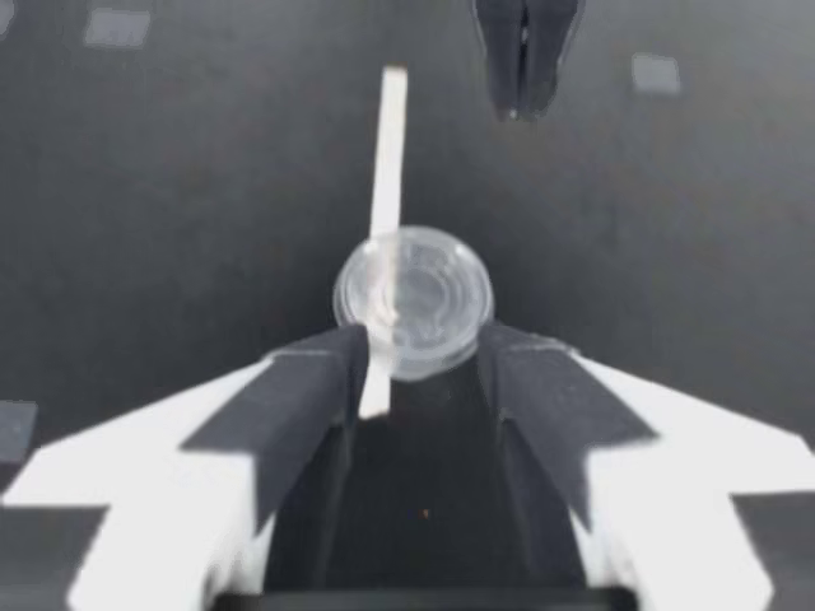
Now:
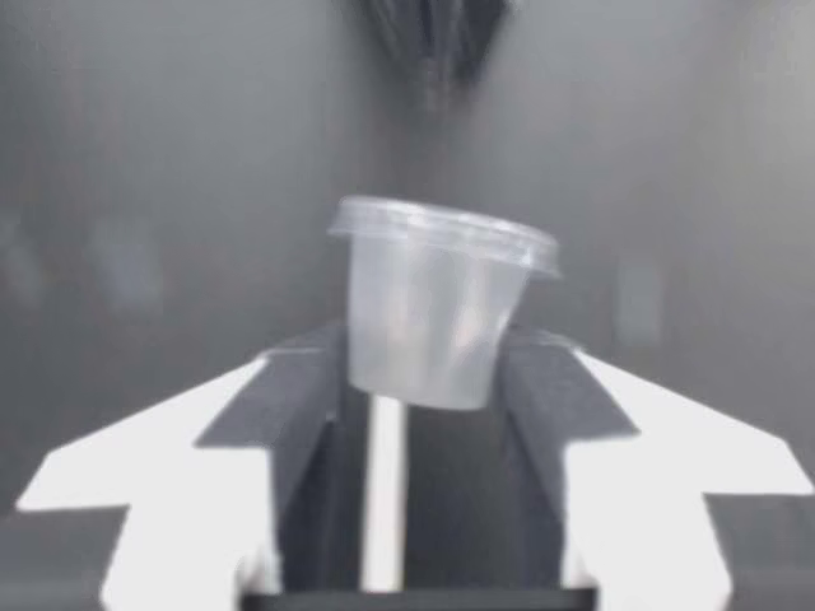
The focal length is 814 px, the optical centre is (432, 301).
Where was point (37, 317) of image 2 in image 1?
[14, 73]
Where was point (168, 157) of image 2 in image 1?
out of view
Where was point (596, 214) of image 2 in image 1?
out of view
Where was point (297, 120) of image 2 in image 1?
out of view
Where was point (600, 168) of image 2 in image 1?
out of view
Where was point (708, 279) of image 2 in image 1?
[729, 49]
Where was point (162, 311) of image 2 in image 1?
[148, 69]
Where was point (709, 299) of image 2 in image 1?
[728, 70]
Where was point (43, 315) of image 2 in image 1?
[21, 71]
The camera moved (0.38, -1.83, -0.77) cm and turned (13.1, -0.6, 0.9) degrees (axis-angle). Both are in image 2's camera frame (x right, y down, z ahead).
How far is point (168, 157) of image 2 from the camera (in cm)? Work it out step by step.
Same point in image 1: out of view, so can't triangulate
Estimated depth ≈ 37.6 cm
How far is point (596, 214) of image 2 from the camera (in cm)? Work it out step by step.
Same point in image 1: out of view, so can't triangulate
Estimated depth ≈ 37.4 cm
